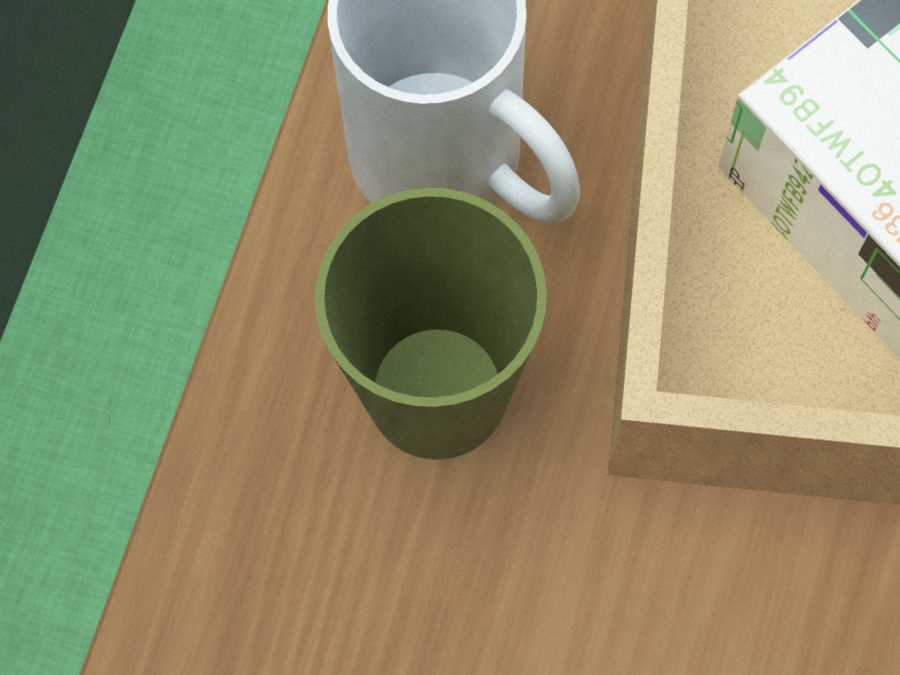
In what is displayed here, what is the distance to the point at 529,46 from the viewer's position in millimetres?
799

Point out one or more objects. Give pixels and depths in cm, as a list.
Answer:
- cup (431, 315): 74.8 cm

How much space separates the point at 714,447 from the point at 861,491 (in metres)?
0.068

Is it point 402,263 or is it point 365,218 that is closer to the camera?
point 365,218

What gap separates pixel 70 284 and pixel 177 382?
0.371 ft

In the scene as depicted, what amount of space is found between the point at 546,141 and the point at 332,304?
0.090 m

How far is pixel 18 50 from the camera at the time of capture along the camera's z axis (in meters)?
1.377

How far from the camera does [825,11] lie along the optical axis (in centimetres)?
79.9

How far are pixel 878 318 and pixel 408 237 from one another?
18.1 centimetres

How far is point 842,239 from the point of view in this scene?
0.725m

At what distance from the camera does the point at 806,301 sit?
762 mm

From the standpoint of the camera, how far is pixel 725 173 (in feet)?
2.547

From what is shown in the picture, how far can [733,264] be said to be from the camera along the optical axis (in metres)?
0.767

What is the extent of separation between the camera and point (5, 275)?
1.484 meters

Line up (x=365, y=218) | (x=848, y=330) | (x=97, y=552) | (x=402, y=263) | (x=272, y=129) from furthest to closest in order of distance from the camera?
(x=272, y=129)
(x=97, y=552)
(x=848, y=330)
(x=402, y=263)
(x=365, y=218)

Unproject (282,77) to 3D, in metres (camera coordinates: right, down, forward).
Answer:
(-0.129, -0.200, 1.578)

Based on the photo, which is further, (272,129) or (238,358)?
(272,129)

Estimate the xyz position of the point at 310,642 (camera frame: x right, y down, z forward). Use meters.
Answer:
(-0.050, 0.109, 0.728)
